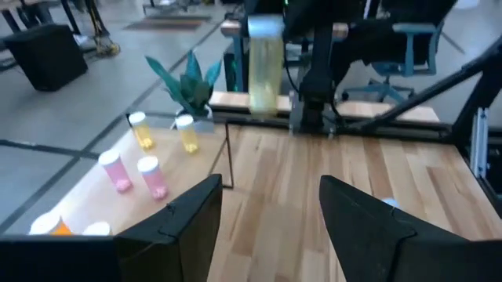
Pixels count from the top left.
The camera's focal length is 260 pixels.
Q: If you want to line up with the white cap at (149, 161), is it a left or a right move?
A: Left!
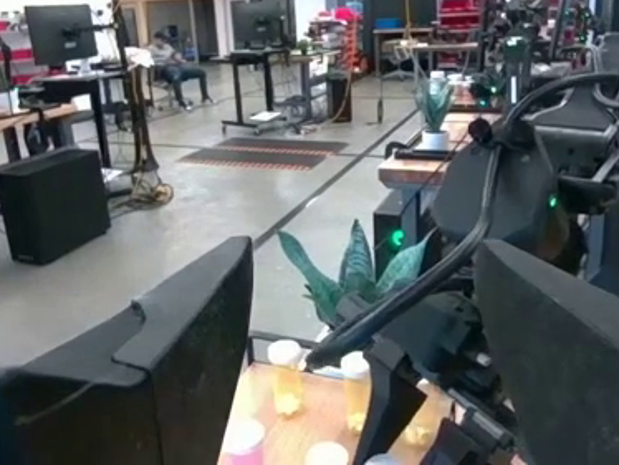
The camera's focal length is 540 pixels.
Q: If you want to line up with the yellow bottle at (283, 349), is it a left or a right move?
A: Left!
